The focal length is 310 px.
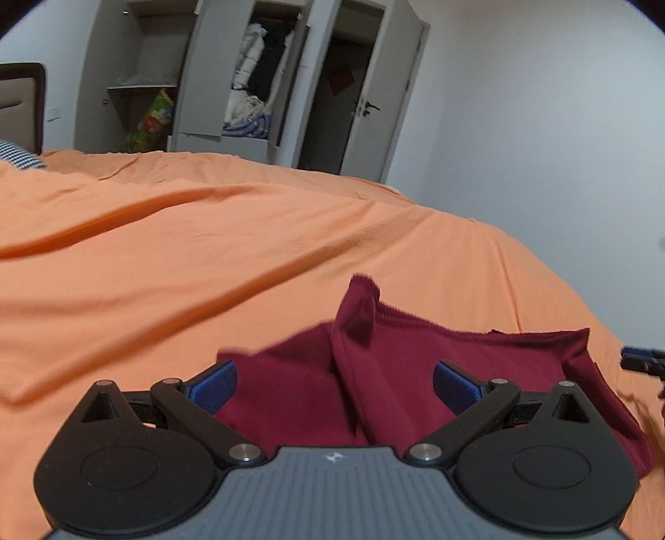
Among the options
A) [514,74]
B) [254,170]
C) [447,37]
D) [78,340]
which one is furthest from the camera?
[447,37]

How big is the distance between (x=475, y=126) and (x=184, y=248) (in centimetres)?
259.7

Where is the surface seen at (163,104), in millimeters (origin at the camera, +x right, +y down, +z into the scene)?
(-1455, -1559, 1992)

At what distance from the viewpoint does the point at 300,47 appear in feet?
6.580

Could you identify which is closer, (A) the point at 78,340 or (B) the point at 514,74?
(A) the point at 78,340

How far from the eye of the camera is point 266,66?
213.5 cm

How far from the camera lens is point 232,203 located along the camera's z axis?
0.434 m

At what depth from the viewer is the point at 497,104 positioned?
1.851m

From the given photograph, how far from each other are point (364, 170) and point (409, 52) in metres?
1.199

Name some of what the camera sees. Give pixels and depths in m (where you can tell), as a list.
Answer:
- maroon garment (399, 374)
- bed (208, 233): 0.341 m

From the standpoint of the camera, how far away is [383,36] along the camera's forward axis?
62.53 inches

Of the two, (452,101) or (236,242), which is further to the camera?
(452,101)

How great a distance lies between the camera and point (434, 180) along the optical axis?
2703 millimetres

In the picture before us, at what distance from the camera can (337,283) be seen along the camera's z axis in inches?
13.08

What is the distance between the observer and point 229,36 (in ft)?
5.898

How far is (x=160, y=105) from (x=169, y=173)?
178.9 cm

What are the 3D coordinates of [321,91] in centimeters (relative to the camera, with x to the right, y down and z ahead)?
(-18.4, -275.2, 370.7)

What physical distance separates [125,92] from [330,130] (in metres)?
2.502
